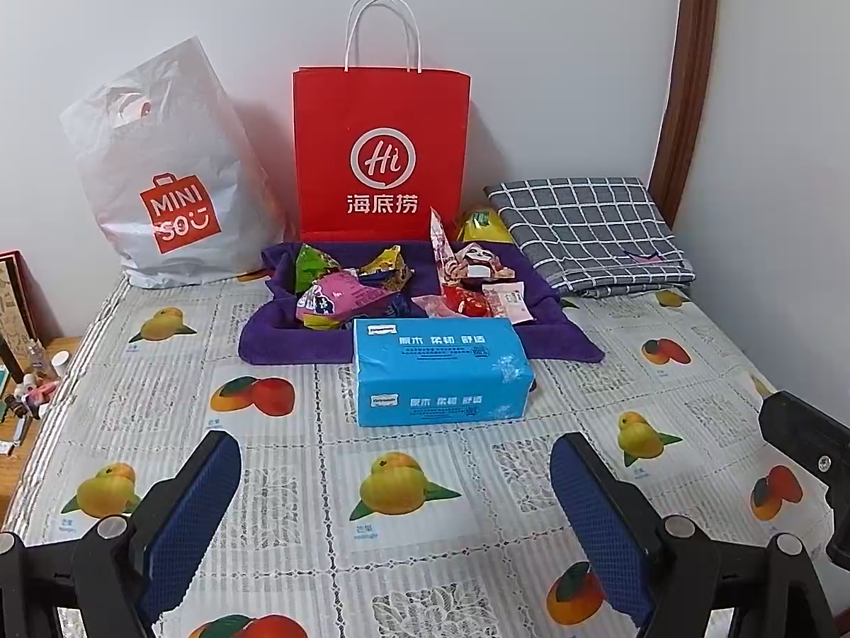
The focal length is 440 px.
Say whether the blue tissue pack appears up or down from the red paper bag at (377,135) in the image.
Answer:
down
In terms of the image's left and right, which way does the blue tissue pack go to reach the purple towel at (275,336)?
Answer:
left
Express, in the camera's frame, the shift needed to bring the red paper bag at (377,135) to the location of the purple towel at (275,336): left/right, up/down, forward/back.
Answer:
9.6 centimeters to the left, 24.9 centimeters down, 9.4 centimeters back
Would the gripper, opening to 6.2 centimeters, be too small for the blue tissue pack? Answer yes or no.
Answer:
yes
